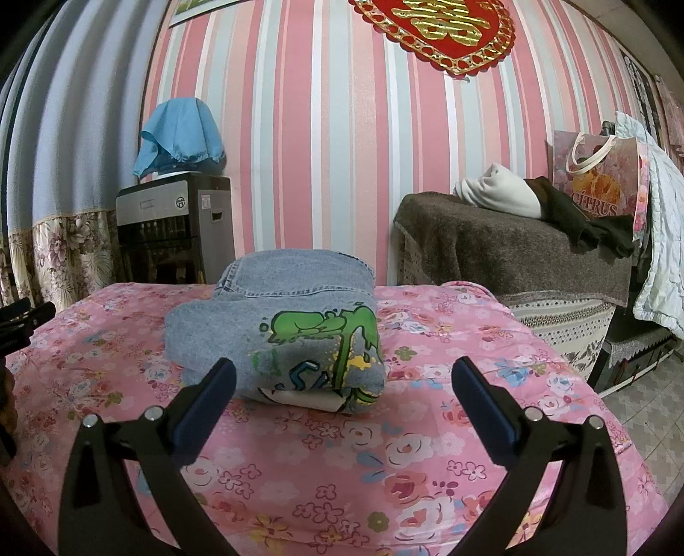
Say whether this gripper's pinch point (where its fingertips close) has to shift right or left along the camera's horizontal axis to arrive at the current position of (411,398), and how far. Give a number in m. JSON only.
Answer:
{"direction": "right", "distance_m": 0.062}

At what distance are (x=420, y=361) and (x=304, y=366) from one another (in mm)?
145

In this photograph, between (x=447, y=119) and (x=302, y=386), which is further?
(x=447, y=119)

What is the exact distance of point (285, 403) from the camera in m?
0.208

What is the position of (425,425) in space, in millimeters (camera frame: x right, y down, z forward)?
(68, 120, 188)

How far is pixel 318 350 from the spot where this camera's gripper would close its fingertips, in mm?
77

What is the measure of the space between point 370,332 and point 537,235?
19.25 inches

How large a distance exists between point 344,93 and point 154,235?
2.749 feet

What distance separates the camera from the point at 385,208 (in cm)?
93.4

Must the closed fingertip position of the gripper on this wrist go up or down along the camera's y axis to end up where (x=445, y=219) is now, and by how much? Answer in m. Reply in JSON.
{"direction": "up", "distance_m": 0.172}

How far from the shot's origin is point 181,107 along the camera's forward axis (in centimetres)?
62.9

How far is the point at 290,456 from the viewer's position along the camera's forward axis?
0.532 feet

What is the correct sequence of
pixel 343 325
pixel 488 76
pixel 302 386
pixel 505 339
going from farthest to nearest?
1. pixel 488 76
2. pixel 505 339
3. pixel 343 325
4. pixel 302 386

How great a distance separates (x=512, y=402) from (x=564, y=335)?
75.2cm

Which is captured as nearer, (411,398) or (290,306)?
(411,398)

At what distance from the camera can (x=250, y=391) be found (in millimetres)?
204

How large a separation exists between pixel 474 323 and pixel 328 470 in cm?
30.3

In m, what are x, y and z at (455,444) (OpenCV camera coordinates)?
(0.087, 0.127, 0.162)

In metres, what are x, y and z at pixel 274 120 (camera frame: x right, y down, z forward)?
(-0.262, -0.609, 0.844)

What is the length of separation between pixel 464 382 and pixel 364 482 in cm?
11.5

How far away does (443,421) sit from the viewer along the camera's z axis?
18.8 cm

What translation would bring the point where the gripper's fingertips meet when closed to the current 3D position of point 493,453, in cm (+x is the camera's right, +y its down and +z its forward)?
(4.7, 1.8, -7.0)

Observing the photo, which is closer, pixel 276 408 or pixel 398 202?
pixel 276 408

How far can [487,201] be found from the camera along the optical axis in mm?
635

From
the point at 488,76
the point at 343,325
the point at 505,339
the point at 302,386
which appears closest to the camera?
the point at 302,386

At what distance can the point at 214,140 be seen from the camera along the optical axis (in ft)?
2.552

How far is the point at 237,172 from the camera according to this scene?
91.0 centimetres
